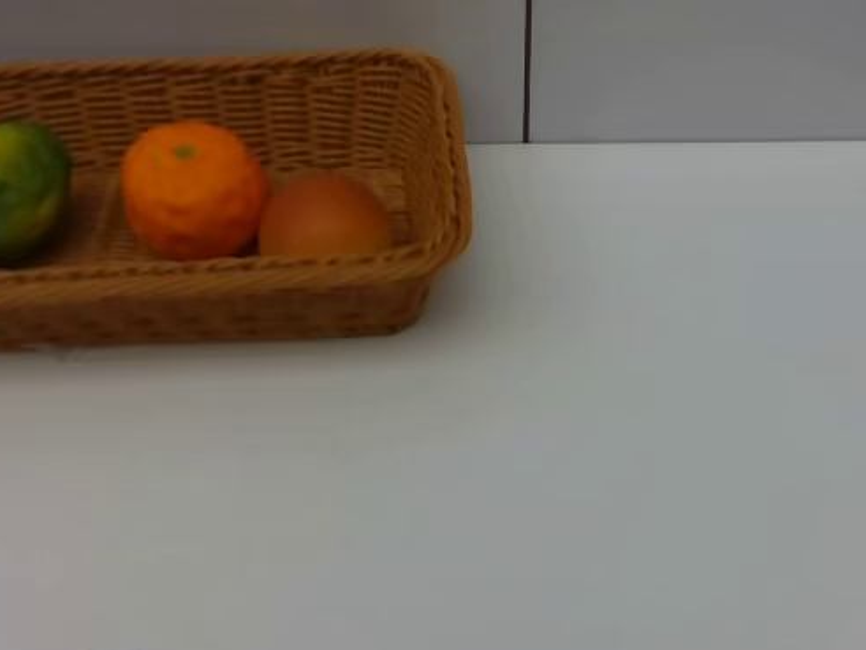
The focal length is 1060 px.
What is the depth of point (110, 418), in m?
0.503
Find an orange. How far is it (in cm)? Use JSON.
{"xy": [196, 185], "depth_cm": 52.3}
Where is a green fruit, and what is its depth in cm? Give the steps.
Location: (23, 159)
Opposite edges: (25, 124), (25, 254)
Apparent size = 254 - 124 = 130 px
Physical size ≈ 6.4 cm
Distance = focal length · physical size / apparent size = 1060 · 6.4 / 130 = 52.2 cm
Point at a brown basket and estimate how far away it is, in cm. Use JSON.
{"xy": [372, 115], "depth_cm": 61.4}
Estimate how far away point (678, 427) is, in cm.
50.1
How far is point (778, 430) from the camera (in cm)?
50.0
